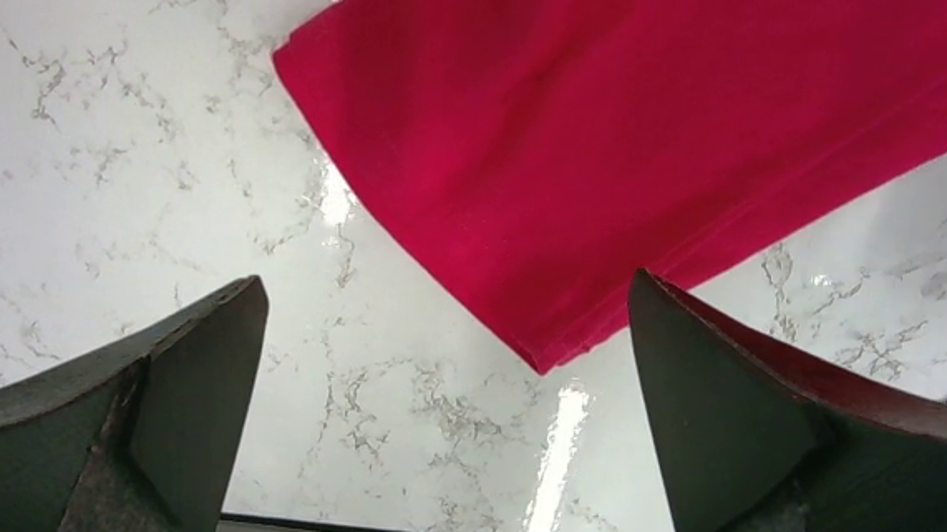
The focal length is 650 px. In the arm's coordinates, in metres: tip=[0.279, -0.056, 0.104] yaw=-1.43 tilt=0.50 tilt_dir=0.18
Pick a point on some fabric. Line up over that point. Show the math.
Fabric: at (697, 38)
Where the gripper would land: (452, 171)
Offset right in the picture ≈ 0.081 m
Offset up in the picture ≈ 0.046 m
Picture right, in the arm's axes = (cos(yaw), sin(yaw)) = (cos(-1.43), sin(-1.43)) = (0.140, -0.990)
Picture up, in the arm's axes = (-sin(yaw), cos(yaw)) = (0.990, 0.140)
Move = offset right × picture right + offset up × picture up = 0.081 × (0.140, -0.990) + 0.046 × (0.990, 0.140) = (0.057, -0.074) m
Target = tip + move = (0.279, -0.056) + (0.057, -0.074) = (0.336, -0.130) m
Distance to move = √(0.057² + (-0.074)²) = 0.093 m
Lined up before the move (within 0.02 m)? 0.093 ≥ 0.02, so no
